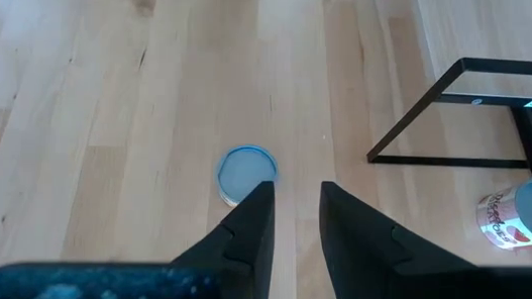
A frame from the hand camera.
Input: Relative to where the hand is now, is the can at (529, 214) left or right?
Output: right
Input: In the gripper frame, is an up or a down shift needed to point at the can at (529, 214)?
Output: down
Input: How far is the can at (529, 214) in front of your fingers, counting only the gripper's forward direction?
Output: around 173 millimeters
